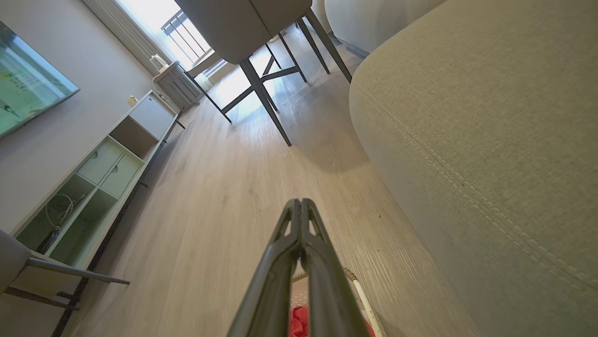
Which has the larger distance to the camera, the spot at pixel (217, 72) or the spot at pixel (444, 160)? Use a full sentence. For the spot at pixel (217, 72) versus the spot at pixel (444, 160), the deeper object is the spot at pixel (217, 72).
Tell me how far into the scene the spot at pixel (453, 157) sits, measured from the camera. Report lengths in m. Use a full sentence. Relative to the camera, the spot at pixel (453, 157) sits at a depth of 0.22 metres.
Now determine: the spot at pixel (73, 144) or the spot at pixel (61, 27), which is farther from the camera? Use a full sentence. From the camera's viewpoint, the farther of the spot at pixel (73, 144) and the spot at pixel (61, 27) is the spot at pixel (61, 27).
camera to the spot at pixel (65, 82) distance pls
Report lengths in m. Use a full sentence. The spot at pixel (65, 82) appears at a camera distance of 2.07 metres.
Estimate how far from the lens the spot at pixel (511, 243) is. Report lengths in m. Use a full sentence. The camera's distance to the spot at pixel (511, 243) comes out to 0.18 metres.
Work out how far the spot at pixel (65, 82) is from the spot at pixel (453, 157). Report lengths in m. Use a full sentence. The real-world distance between the spot at pixel (65, 82) and the spot at pixel (453, 157) is approximately 3.05 metres.
